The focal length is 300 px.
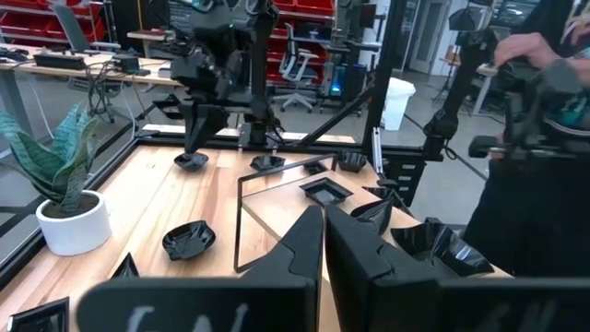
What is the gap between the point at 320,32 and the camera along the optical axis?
3916 mm

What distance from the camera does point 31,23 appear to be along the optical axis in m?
3.568

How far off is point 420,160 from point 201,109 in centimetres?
79.8

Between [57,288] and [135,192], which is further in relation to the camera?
[135,192]

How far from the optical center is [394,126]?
3589mm

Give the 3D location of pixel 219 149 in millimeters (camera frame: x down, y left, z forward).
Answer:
(-58, 238, 915)

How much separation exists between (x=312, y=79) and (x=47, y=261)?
12.591 ft

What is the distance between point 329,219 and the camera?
91 millimetres

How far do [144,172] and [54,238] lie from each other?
295 mm

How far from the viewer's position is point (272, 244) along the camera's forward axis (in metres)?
0.574

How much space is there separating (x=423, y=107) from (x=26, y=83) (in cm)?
463.4

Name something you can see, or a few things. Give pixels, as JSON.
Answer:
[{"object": "person", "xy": [524, 217]}]

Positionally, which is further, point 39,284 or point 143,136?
point 143,136

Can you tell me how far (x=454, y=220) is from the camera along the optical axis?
2210 mm

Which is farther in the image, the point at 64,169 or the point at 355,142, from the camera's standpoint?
the point at 355,142

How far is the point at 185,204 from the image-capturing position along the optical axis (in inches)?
25.86

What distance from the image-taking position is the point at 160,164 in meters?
0.804

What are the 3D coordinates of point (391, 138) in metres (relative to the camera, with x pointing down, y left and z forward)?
(-0.337, -1.051, 3.340)
